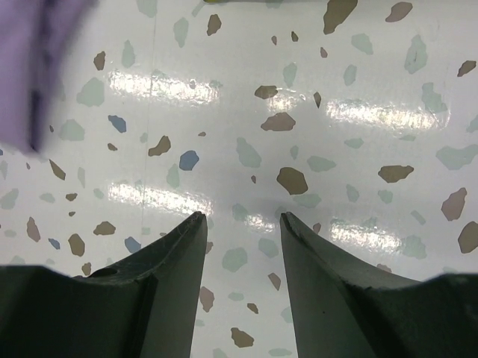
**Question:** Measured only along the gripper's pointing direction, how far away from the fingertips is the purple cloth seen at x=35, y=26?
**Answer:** 130 millimeters

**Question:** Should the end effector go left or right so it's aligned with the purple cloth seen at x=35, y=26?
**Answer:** Left

